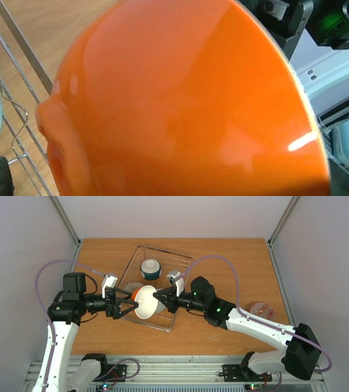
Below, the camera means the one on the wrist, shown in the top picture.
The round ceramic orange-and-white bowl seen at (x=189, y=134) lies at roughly 7.8 cm from the camera.
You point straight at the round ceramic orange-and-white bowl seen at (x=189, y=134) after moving 0.6 cm to the right and 2.3 cm up.
